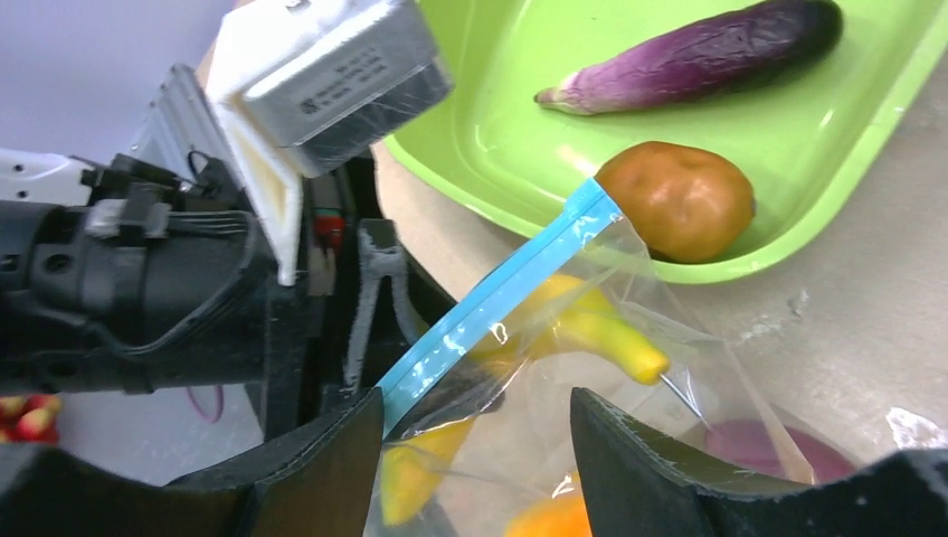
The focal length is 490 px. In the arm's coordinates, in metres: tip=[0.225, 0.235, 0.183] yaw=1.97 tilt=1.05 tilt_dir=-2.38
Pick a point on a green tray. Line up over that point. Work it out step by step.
Green tray: at (504, 153)
Spot straight below the gripper: (625, 386)
Error right in the image ≈ -0.076 m
Error up in the image ≈ 0.168 m
Image right, in the arm's axes = (cos(yaw), sin(yaw)) = (cos(1.97), sin(1.97)) = (-0.389, 0.921)
Image up, in the arm's axes = (-sin(yaw), cos(yaw)) = (-0.921, -0.389)
Move = error right × image right + error up × image up = -0.076 × (-0.389, 0.921) + 0.168 × (-0.921, -0.389) = (-0.125, -0.135) m
Goal = tip + move = (0.225, 0.235) + (-0.125, -0.135) = (0.100, 0.100) m
Length of the move = √((-0.125)² + (-0.135)²) = 0.184 m
Lined up already (within 0.02 m)? 0.184 ≥ 0.02, so no
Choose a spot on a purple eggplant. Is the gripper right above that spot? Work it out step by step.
Purple eggplant: at (736, 50)
Spot straight below the gripper: (625, 386)
Error right in the image ≈ 0.080 m
Error up in the image ≈ 0.169 m
Image right, in the arm's axes = (cos(yaw), sin(yaw)) = (cos(1.97), sin(1.97)) = (-0.389, 0.921)
Image up, in the arm's axes = (-sin(yaw), cos(yaw)) = (-0.921, -0.389)
Move = error right × image right + error up × image up = 0.080 × (-0.389, 0.921) + 0.169 × (-0.921, -0.389) = (-0.187, 0.008) m
Goal = tip + move = (0.225, 0.235) + (-0.187, 0.008) = (0.038, 0.243) m
Length of the move = √((-0.187)² + 0.008²) = 0.187 m
Lined up (within 0.02 m)? 0.187 ≥ 0.02, so no
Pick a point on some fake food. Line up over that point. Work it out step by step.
Fake food: at (680, 189)
Spot straight below the gripper: (625, 386)
Error right in the image ≈ 0.049 m
Error up in the image ≈ 0.093 m
Image right, in the arm's axes = (cos(yaw), sin(yaw)) = (cos(1.97), sin(1.97)) = (-0.389, 0.921)
Image up, in the arm's axes = (-sin(yaw), cos(yaw)) = (-0.921, -0.389)
Move = error right × image right + error up × image up = 0.049 × (-0.389, 0.921) + 0.093 × (-0.921, -0.389) = (-0.105, 0.009) m
Goal = tip + move = (0.225, 0.235) + (-0.105, 0.009) = (0.120, 0.244) m
Length of the move = √((-0.105)² + 0.009²) = 0.105 m
Lined up already (within 0.02 m)? 0.105 ≥ 0.02, so no
